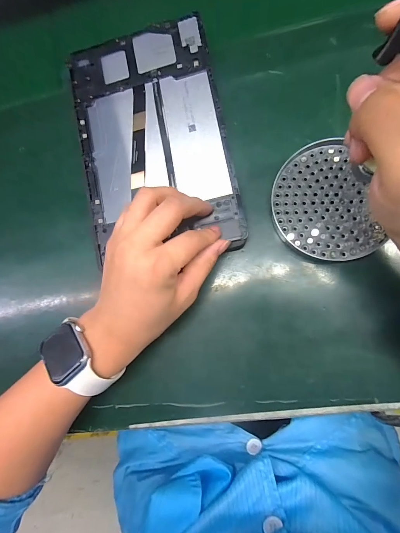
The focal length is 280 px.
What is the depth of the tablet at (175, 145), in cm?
29.2
